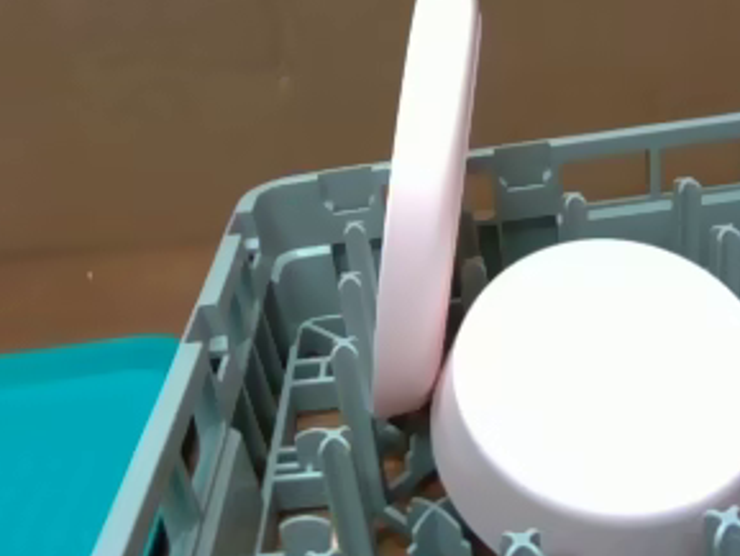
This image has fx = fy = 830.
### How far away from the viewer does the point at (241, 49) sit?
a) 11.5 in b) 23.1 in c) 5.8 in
b)

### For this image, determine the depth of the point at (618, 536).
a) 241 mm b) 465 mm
a)

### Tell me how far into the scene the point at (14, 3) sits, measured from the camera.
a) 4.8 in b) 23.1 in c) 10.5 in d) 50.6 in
b)

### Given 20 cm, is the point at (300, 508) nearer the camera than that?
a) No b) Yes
a)

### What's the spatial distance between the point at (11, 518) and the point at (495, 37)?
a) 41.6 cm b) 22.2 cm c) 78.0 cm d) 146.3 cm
a)

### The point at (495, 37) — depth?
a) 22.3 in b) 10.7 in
a)

